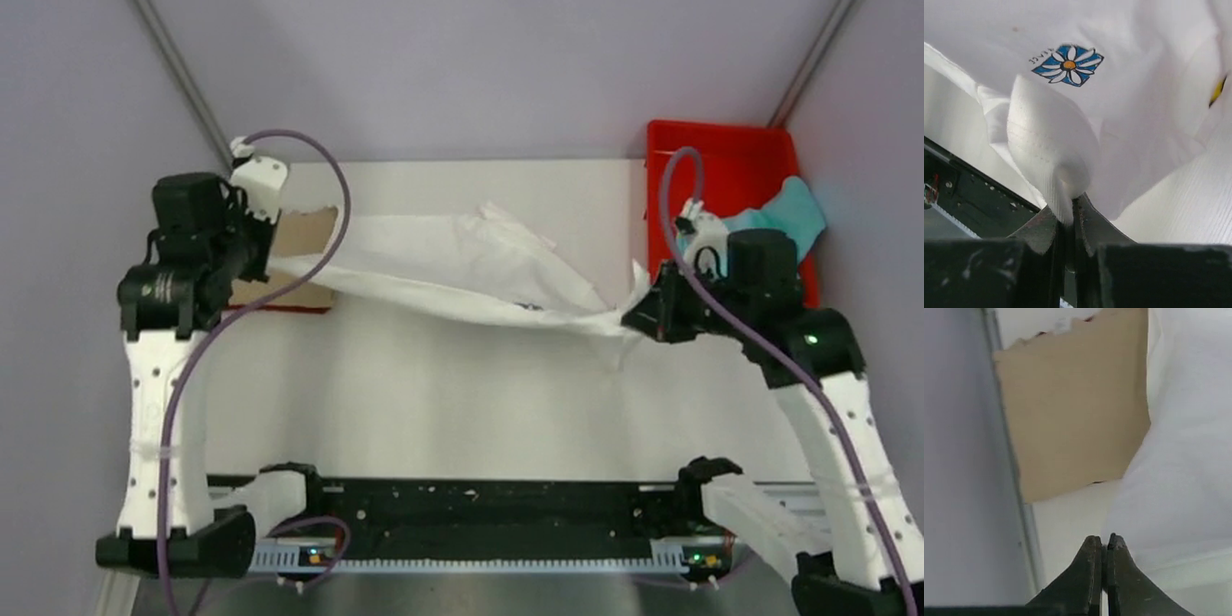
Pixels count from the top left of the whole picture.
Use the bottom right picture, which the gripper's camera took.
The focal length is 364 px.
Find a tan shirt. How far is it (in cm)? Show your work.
Location: (1072, 416)
Edges: (1071, 324), (1103, 481)
Apparent size = √((1103 - 1071)² + (481 - 324)²) = 160 px
Actual size ≈ 21.5 cm
Depth = focal length · actual size / apparent size = 364 · 21.5 / 160 = 48.9 cm
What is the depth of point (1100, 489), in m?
0.505
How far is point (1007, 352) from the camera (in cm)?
50.2
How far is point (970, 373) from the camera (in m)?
0.587
